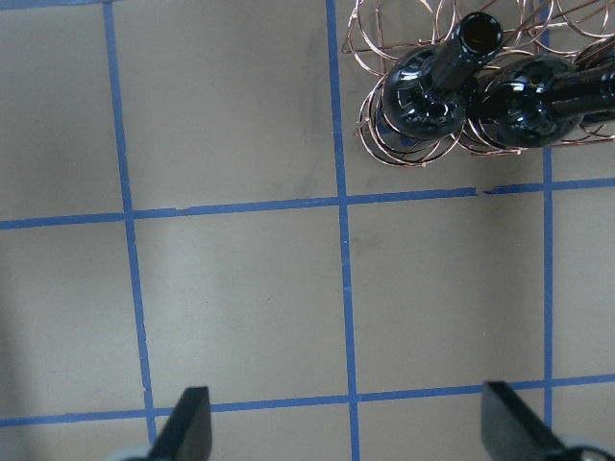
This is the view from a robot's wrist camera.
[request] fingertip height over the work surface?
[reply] 0.355 m
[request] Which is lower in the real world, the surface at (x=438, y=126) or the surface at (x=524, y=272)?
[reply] the surface at (x=524, y=272)
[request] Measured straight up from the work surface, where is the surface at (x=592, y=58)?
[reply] 0.133 m
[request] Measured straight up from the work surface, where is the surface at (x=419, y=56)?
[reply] 0.174 m
